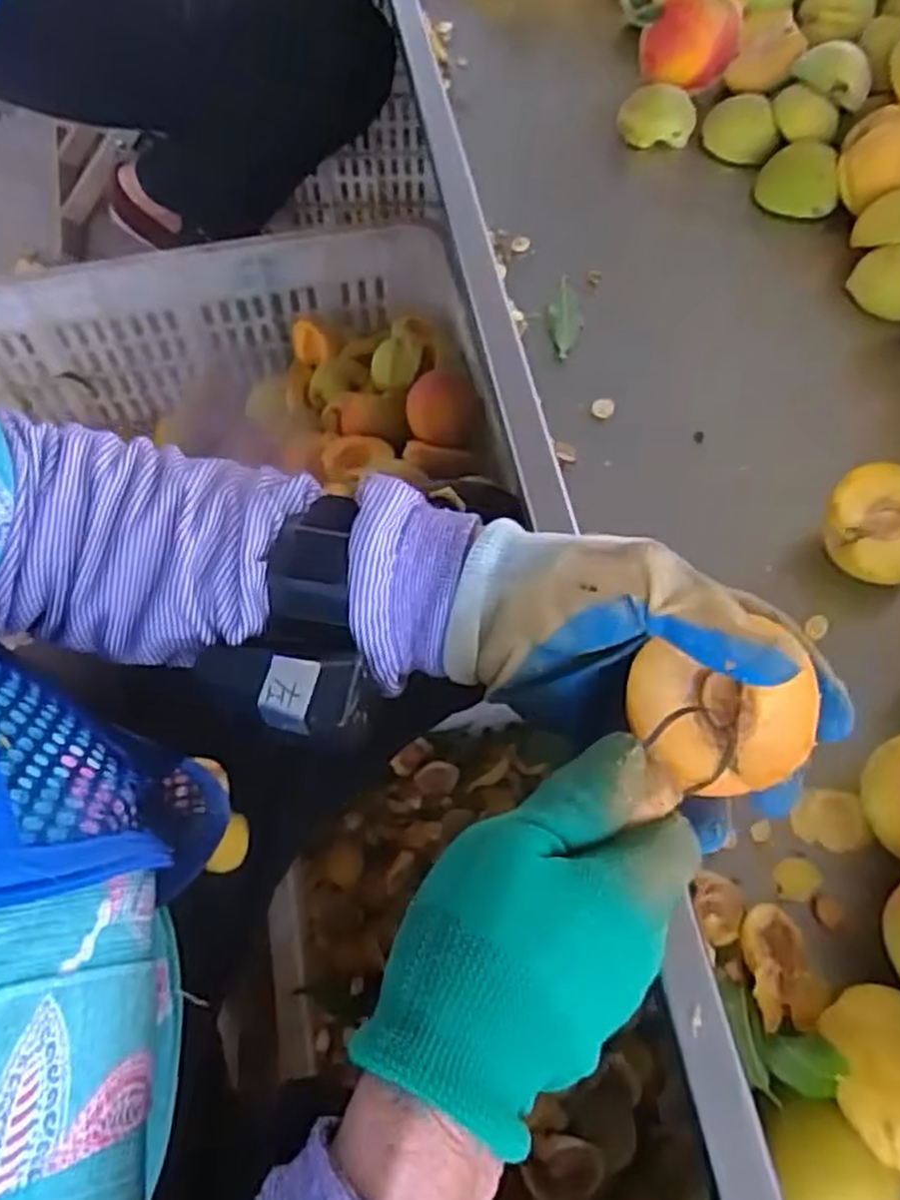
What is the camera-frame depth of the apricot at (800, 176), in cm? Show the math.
Edges: (751, 189), (838, 189)
Actual size parallel to the image plane ≈ 6.3 cm
Size in the image = 838 − 751 = 87 px
Focal length ≈ 800 px
Distance from the camera = focal length × actual size ÷ size in the image = 800 × 6.3 ÷ 87 = 57.9 cm
